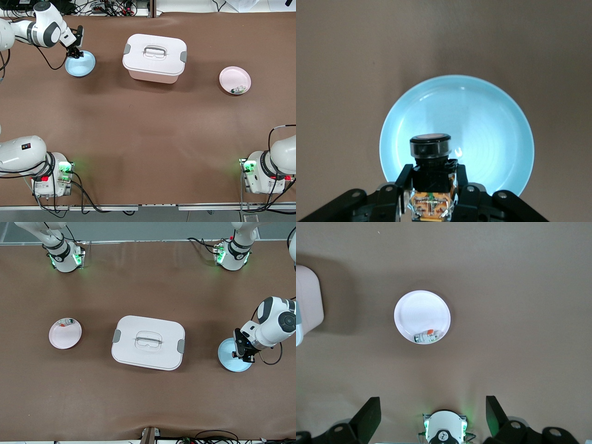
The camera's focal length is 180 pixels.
- In the gripper frame, what is the left/right and up/down move toward the pink plate located at x=421, y=314? Give it in cm. No need to be exact. Return JSON. Use signs: + is left and up.
- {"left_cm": 6, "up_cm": 7}
- How deep is the pink plate located at x=421, y=314 relative to the fingertips, in the gripper's pointing direction? Give it in cm. No need to be exact. Return JSON.
- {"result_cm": 44}
